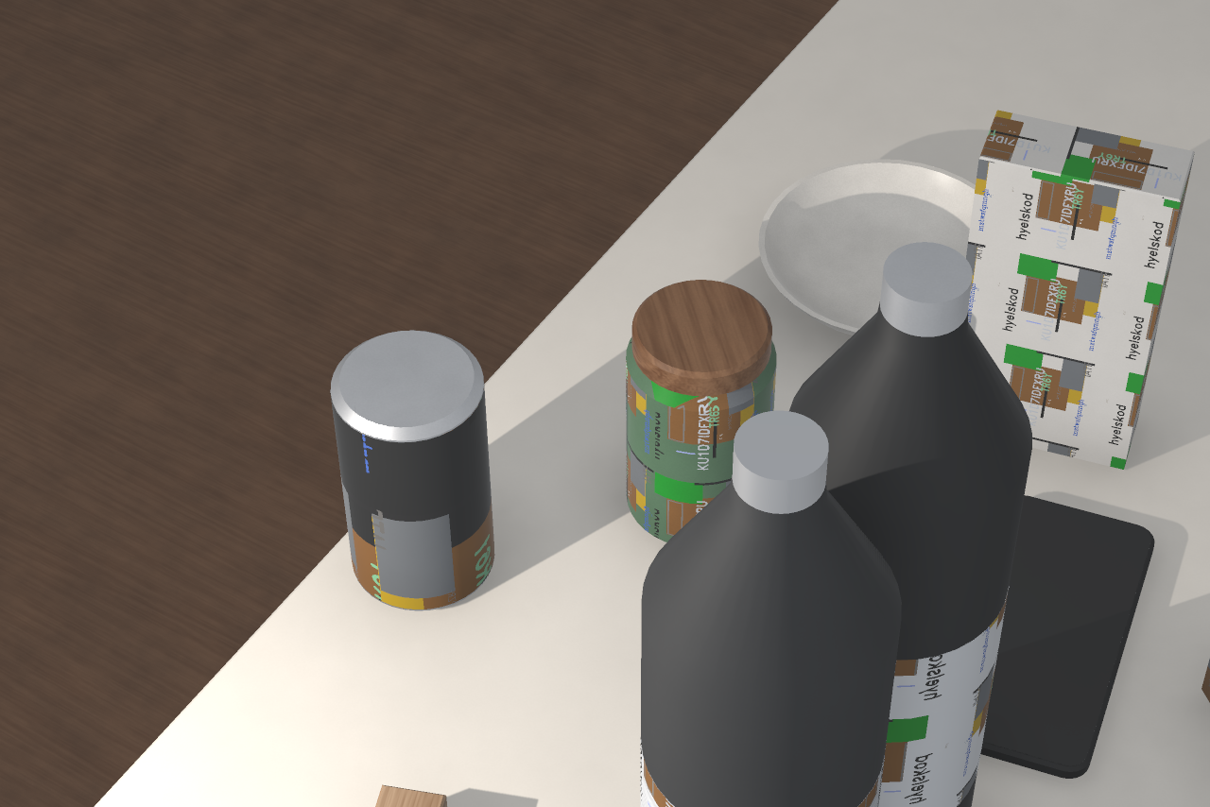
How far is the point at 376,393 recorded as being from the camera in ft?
3.52

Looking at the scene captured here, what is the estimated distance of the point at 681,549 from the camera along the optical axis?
0.84m

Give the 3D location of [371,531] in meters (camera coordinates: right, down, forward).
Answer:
(-0.103, 0.057, 1.110)

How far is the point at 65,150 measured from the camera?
108.57 inches

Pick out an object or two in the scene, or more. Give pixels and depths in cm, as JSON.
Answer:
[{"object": "can", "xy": [415, 468], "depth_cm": 107.2}, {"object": "jar", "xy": [691, 396], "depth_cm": 109.7}]

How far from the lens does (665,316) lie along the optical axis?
1110mm

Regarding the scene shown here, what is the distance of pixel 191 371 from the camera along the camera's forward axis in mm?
2523

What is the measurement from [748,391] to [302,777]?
256 mm

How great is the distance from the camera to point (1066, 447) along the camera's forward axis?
1.20 metres

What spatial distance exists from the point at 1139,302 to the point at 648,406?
22.5 cm

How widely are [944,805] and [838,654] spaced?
21.8 cm

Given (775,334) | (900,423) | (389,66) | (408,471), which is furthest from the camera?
(389,66)

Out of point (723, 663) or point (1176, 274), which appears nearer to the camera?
point (723, 663)

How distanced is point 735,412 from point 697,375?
0.03 meters

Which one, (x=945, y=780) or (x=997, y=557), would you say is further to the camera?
(x=945, y=780)

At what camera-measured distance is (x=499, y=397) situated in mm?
1240

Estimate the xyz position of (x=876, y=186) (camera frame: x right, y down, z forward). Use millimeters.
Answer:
(143, -114, 1320)

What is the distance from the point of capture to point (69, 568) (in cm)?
234.8
